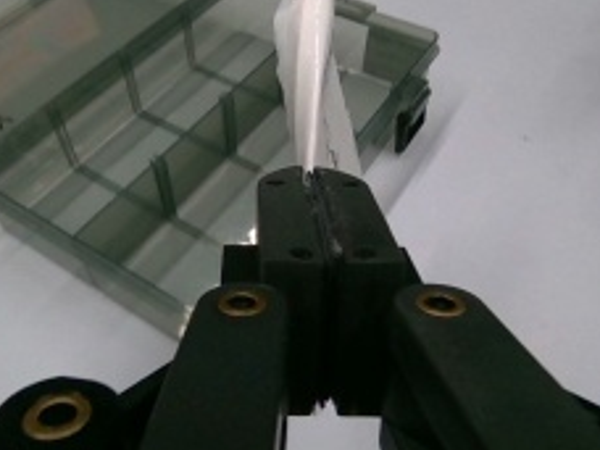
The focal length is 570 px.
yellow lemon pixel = No yellow lemon visible.
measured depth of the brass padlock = Brass padlock not found.
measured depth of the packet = 12.6 cm.
